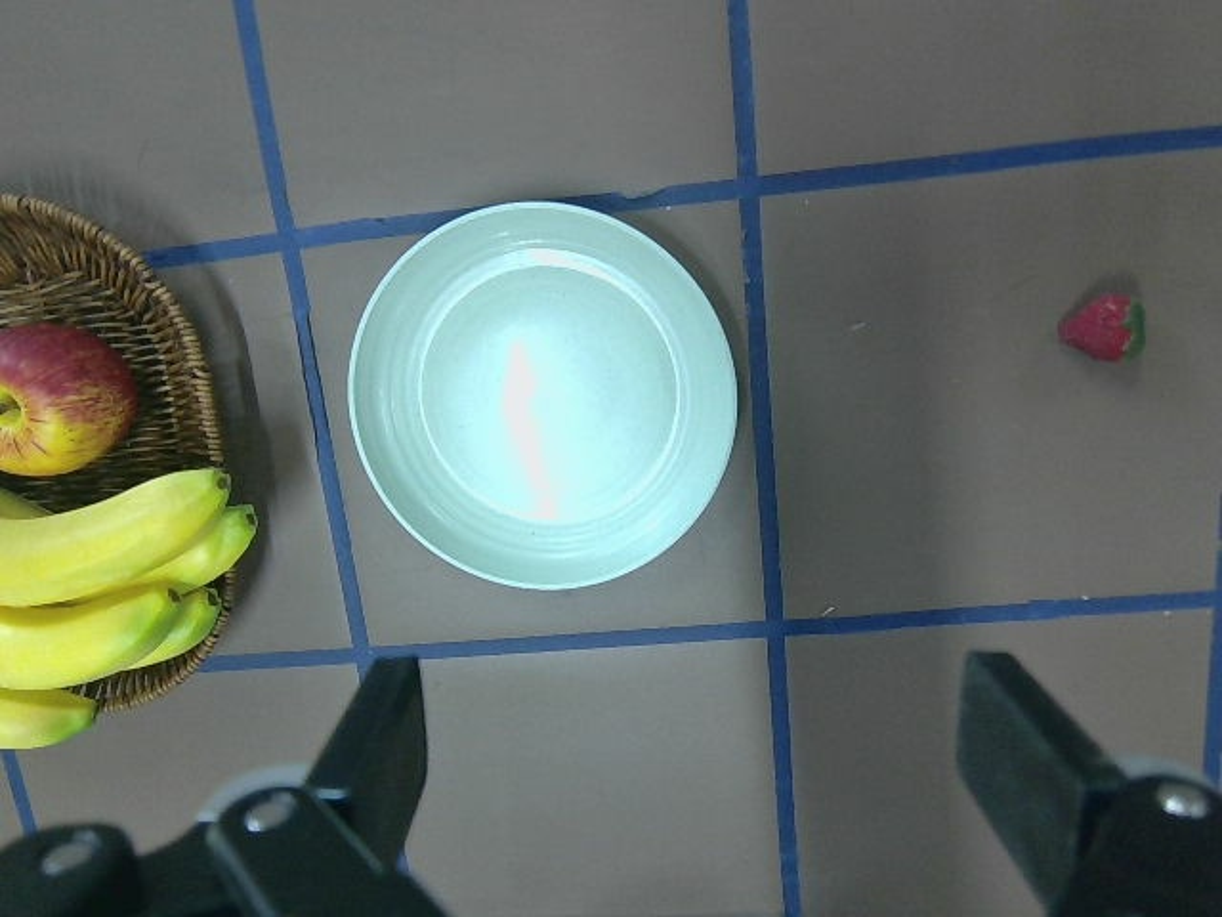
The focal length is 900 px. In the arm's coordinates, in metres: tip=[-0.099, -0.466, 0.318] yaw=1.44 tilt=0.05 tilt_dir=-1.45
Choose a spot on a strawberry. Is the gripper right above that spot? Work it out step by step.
Strawberry: at (1104, 329)
Going straight down, the gripper lands at: (692, 400)
Error right in the picture ~ 0.194 m
Error up in the picture ~ 0.035 m
Picture right, in the arm's axes = (cos(yaw), sin(yaw)) = (cos(1.44), sin(1.44)) = (0.130, 0.991)
Picture up, in the arm's axes = (-sin(yaw), cos(yaw)) = (-0.991, 0.130)
Move = error right * picture right + error up * picture up = 0.194 * (0.130, 0.991) + 0.035 * (-0.991, 0.130) = (-0.009, 0.197) m
New position = tip + move = (-0.099, -0.466) + (-0.009, 0.197) = (-0.108, -0.269) m
Distance to move = sqrt((-0.009)**2 + 0.197**2) = 0.197 m
Lined up (within 0.02 m)? 0.197 >= 0.02, so no
